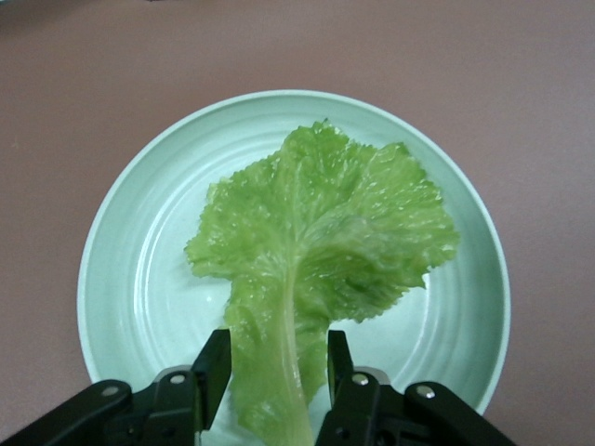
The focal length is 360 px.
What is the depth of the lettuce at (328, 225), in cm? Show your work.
Real size: about 13.4 cm
Edge pixels: (232, 351), (391, 143)
Size in pixels = sqrt((391 - 232)^2 + (351 - 143)^2) = 262 px
Distance from the camera = focal length * real size / size in pixels = 360 * 13.4 / 262 = 18.4 cm
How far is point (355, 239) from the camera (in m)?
0.171
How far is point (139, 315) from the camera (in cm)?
16.8
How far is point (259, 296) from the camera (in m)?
0.170
